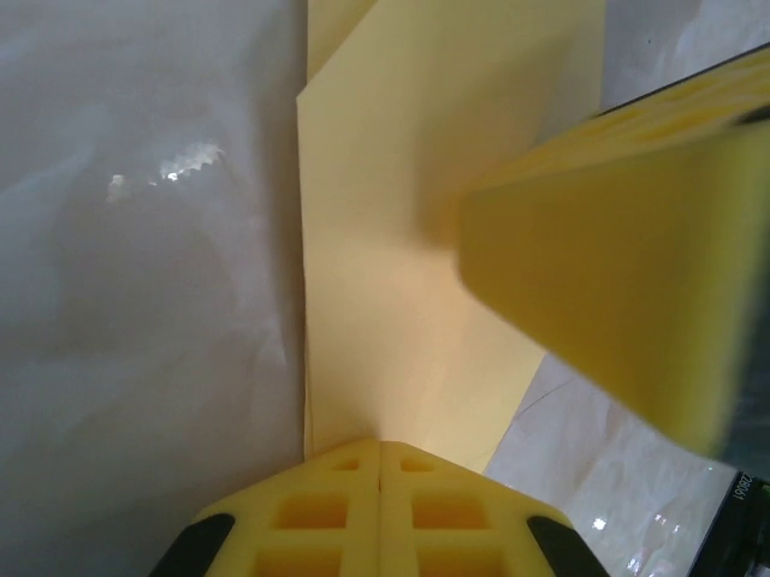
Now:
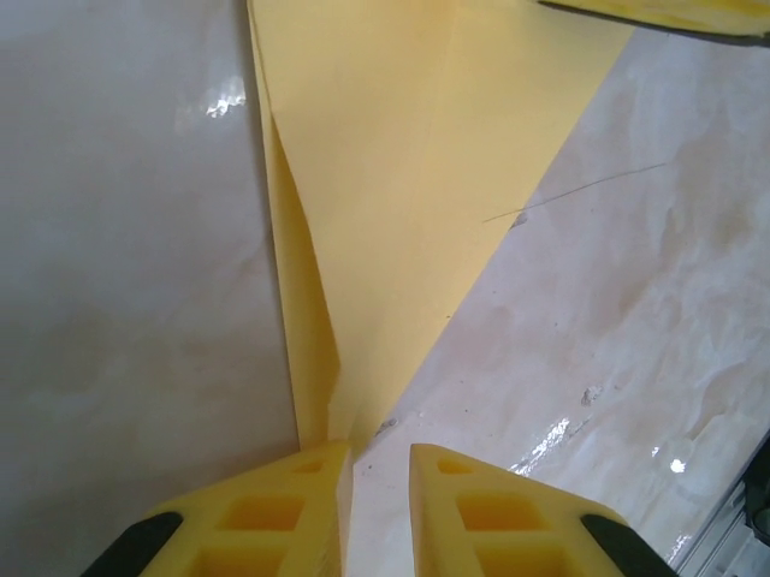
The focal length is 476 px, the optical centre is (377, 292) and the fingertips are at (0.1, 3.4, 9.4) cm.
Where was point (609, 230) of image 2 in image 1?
[565, 423]
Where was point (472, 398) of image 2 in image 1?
out of view
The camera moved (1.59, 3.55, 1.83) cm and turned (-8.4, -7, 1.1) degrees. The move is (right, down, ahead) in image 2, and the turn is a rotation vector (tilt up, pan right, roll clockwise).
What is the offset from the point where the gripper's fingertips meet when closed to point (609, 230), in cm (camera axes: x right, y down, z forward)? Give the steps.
In image 1: (565, 423)
Lens distortion: small
Without the rotation = (565, 423) rotated by (8.4, 7, -1.1) degrees = (631, 351)
Parallax in y = 351 - 230 = 121 px
Pixels from centre = 351 - 292 = 59 px
Depth = (focal length · move down - pixels from centre · move ahead) / parallax = (476 · 3.55 - 59 · 1.83) / 121 = (1689.8 - 107.97) / 121 = 1581.83 / 121 = 13.1 cm
Right of the camera = (x - centre x) · depth / focal length = (609 - 377) · 13.1 / 476 = 6.4 cm
Down from the camera = (y - centre y) · depth / focal length = (230 - 292) · 13.1 / 476 = -1.7 cm
Offset = (right, down, depth) - fingertips = (6.4, -1.7, 13.1) - (0.1, 3.4, 9.4) = (6.3, -5.1, 3.7) cm
Between the fingers? no
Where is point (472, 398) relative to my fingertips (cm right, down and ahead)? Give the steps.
In image 1: out of view, so can't triangulate
Depth ≈ 11.4 cm
Right of the camera = (x - centre x) · depth / focal length = (472 - 377) · 11.4 / 476 = 2.3 cm
Down from the camera = (y - centre y) · depth / focal length = (398 - 292) · 11.4 / 476 = 2.5 cm
Offset = (right, down, depth) - fingertips = (2.3, 2.5, 11.4) - (0.1, 3.4, 9.4) = (2.2, -0.9, 2.0) cm
Between the fingers? no
